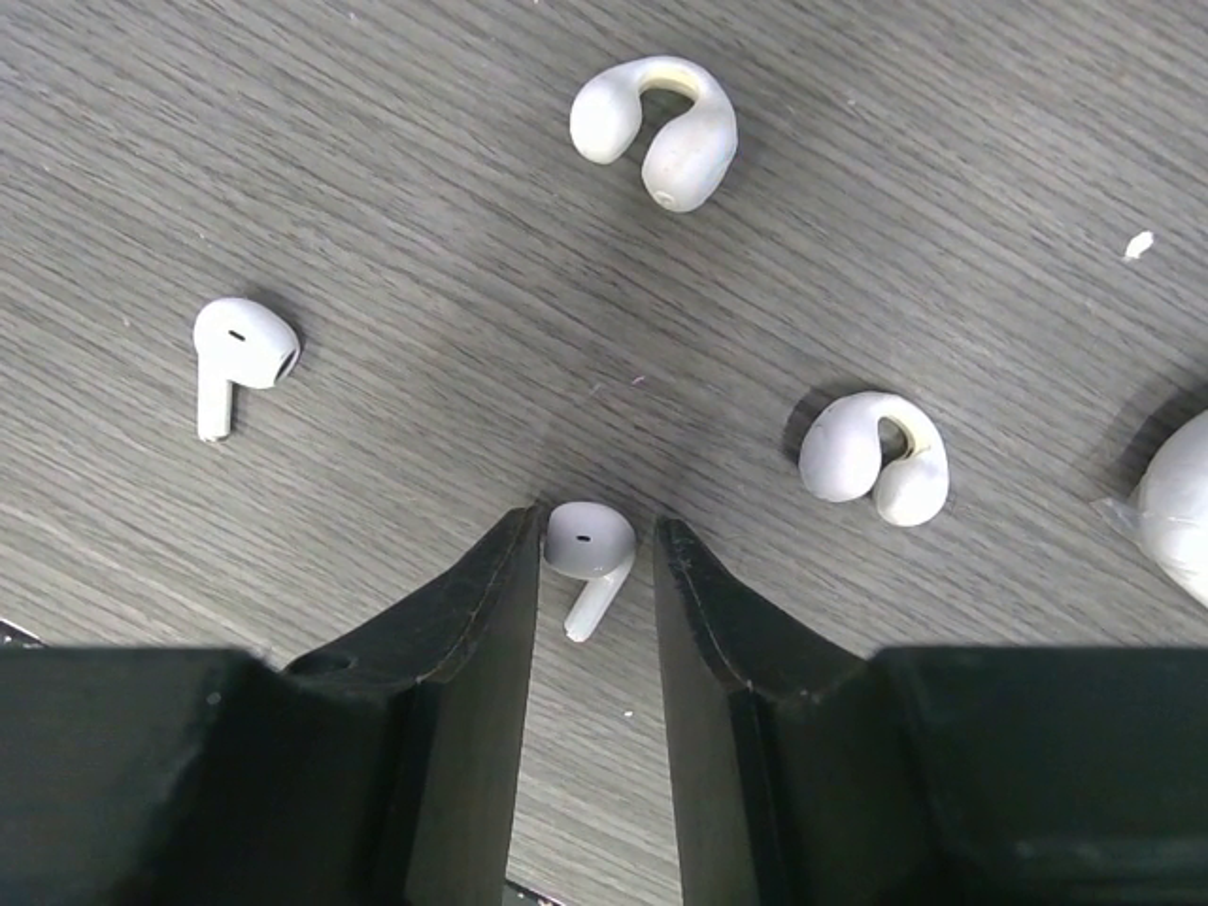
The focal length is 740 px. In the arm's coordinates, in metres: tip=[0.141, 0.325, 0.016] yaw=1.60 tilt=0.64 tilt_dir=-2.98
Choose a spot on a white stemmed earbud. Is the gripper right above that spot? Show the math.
White stemmed earbud: at (587, 544)
Going straight down, the gripper lands at: (593, 541)
Gap right in the picture ≈ 0.000 m
Gap up in the picture ≈ 0.001 m
Picture right, in the arm's axes = (cos(yaw), sin(yaw)) = (cos(1.60), sin(1.60)) = (-0.029, 1.000)
Picture up, in the arm's axes = (-sin(yaw), cos(yaw)) = (-1.000, -0.029)
Move = gap right × picture right + gap up × picture up = 0.000 × (-0.029, 1.000) + 0.001 × (-1.000, -0.029) = (-0.001, 0.000) m
Target = tip + move = (0.141, 0.325) + (-0.001, 0.000) = (0.140, 0.325) m
Length of the move = √((-0.001)² + 0.000²) = 0.001 m
Lined up (within 0.02 m)? 0.001 < 0.02, so yes
